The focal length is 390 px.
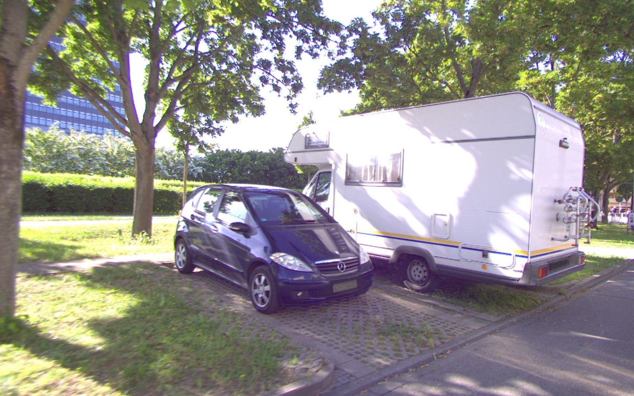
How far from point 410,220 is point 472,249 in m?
1.15

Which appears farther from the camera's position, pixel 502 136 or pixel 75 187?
pixel 75 187

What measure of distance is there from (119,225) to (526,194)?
41.5ft

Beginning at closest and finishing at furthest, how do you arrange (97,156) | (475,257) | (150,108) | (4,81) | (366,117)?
(4,81) < (475,257) < (366,117) < (150,108) < (97,156)

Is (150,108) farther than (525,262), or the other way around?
(150,108)

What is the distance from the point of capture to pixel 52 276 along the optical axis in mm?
5884

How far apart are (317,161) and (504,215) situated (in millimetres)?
3871

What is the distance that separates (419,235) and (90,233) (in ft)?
33.9

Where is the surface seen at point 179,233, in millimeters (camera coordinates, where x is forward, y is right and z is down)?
(7067, -2427, 599)

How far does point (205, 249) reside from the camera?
20.9 ft

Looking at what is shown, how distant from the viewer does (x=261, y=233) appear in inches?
207

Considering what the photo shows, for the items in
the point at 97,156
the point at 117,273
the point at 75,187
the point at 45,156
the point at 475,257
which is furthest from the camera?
the point at 97,156

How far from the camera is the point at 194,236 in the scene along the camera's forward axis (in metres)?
6.71

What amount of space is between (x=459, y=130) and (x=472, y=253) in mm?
1752

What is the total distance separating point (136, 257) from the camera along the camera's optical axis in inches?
295

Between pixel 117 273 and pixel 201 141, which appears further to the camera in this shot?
pixel 201 141

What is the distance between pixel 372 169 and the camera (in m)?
7.17

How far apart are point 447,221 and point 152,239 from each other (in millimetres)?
8159

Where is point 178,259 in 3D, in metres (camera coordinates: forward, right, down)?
(7.10, -2.45, 1.06)

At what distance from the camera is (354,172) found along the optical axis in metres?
7.50

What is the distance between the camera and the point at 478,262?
5.54 metres

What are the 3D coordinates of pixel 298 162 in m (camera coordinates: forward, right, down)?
(8.59, -0.38, -0.74)

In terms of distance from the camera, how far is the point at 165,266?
24.0 ft
